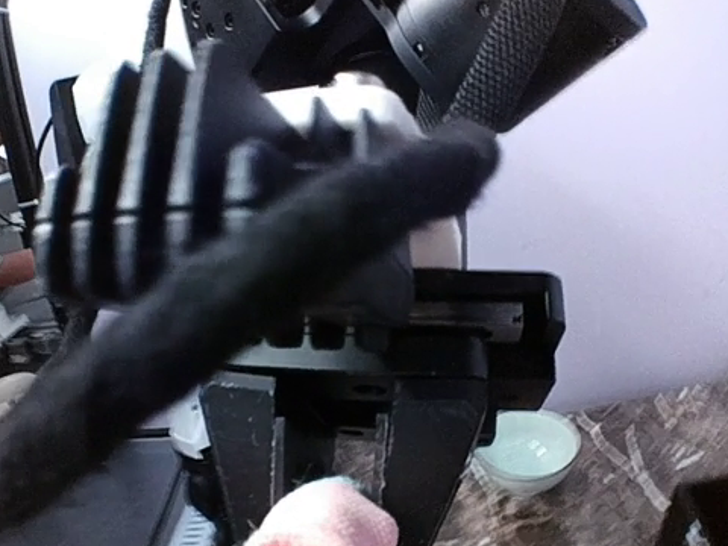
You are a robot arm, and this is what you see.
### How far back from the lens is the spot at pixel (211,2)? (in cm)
16.7 centimetres.

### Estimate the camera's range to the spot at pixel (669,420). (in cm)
55.9 centimetres.

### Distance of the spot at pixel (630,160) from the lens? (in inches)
22.6 inches.

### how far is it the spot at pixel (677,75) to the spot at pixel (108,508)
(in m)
0.876 metres.

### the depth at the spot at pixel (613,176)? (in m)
0.580 metres.

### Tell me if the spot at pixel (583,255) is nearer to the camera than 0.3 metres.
Nope.

